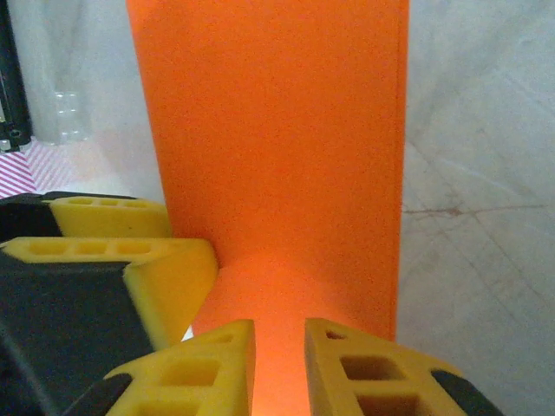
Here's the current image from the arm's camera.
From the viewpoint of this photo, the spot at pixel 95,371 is 99 mm away.
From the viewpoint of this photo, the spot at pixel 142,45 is 135 mm away.
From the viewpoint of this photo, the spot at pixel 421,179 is 71 mm away.
